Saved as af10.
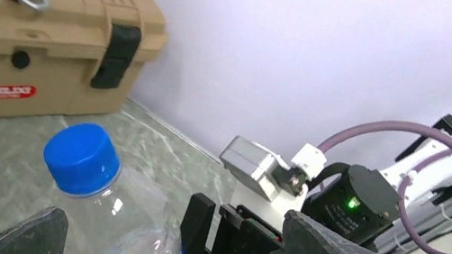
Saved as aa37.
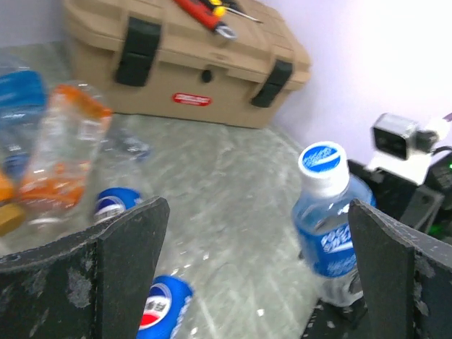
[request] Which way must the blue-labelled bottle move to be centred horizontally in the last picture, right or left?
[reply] Left
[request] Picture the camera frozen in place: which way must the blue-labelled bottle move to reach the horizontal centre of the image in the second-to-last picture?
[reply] Right
